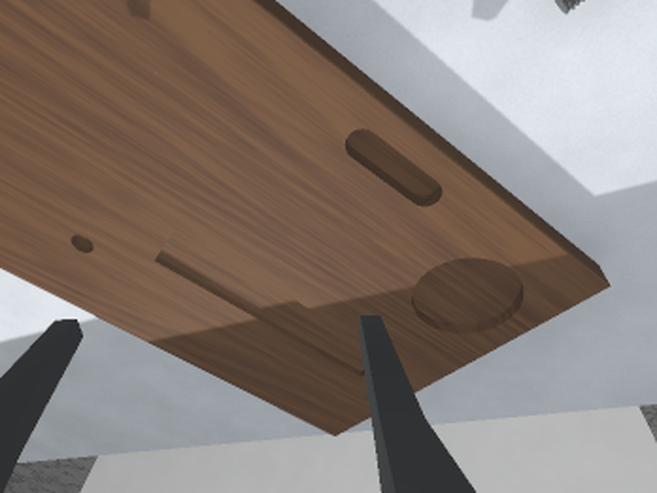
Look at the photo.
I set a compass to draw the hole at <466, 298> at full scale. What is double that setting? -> Roughly 1.7 inches.
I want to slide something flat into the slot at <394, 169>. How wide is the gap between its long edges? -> Roughly 0.4 inches.
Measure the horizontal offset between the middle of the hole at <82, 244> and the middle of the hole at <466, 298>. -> Roughly 6.3 inches.
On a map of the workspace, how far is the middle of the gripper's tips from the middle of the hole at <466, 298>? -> Roughly 3.5 inches.
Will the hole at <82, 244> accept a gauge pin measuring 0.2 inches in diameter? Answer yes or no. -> Yes.
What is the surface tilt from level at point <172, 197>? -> Roughly 0°.
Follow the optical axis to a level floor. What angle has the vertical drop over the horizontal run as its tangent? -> Roughly 51°.
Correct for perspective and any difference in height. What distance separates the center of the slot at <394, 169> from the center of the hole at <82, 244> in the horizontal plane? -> Roughly 5.2 inches.
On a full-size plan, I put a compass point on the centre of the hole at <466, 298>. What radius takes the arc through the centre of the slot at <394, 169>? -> Roughly 2.6 inches.
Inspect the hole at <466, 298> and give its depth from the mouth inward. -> Roughly 0.2 inches.
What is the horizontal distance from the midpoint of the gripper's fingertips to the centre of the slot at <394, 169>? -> Roughly 2.3 inches.
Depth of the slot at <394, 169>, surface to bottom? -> Roughly 0.3 inches.
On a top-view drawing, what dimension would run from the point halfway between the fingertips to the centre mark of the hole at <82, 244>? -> Roughly 3.0 inches.
